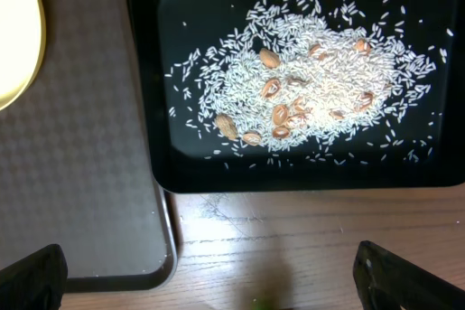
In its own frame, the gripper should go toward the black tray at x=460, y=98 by 21.5 cm to the right and 1.7 cm up.
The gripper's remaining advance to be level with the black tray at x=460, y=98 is 17.3 cm.
